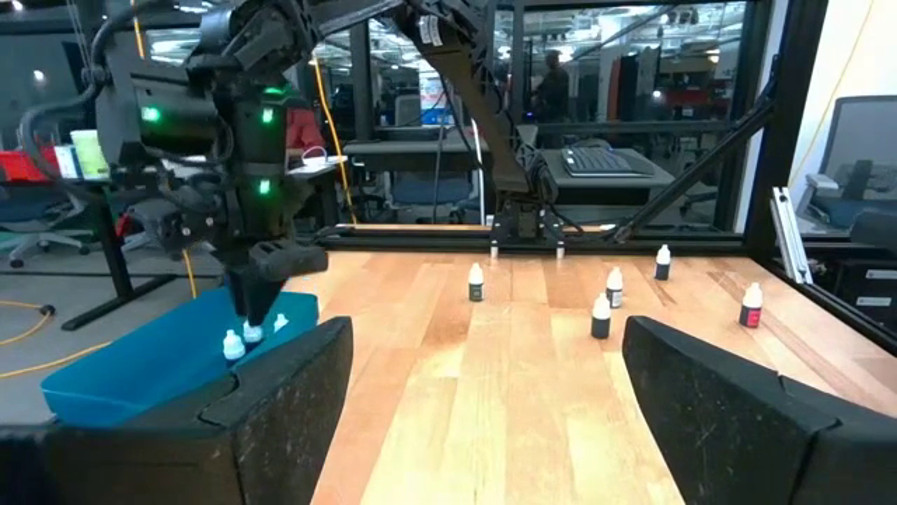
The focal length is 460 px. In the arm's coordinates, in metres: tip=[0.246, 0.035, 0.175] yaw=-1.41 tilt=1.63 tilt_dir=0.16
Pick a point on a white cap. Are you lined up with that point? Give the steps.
White cap: at (234, 351)
Spot straight below the gripper: below the image
Gap right in the image ≈ -0.213 m
Gap up in the image ≈ 0.269 m
Image right, in the arm's axes = (cos(yaw), sin(yaw)) = (cos(-1.41), sin(-1.41)) = (0.160, -0.987)
Image up, in the arm's axes = (-sin(yaw), cos(yaw)) = (0.987, 0.160)
Move = gap right × image right + gap up × image up = -0.213 × (0.160, -0.987) + 0.269 × (0.987, 0.160) = (0.231, 0.253) m
Target = tip + move = (0.246, 0.035) + (0.231, 0.253) = (0.477, 0.288) m
Length of the move = √(0.231² + 0.253²) = 0.343 m
Lined up (within 0.02 m)? 0.343 ≥ 0.02, so no
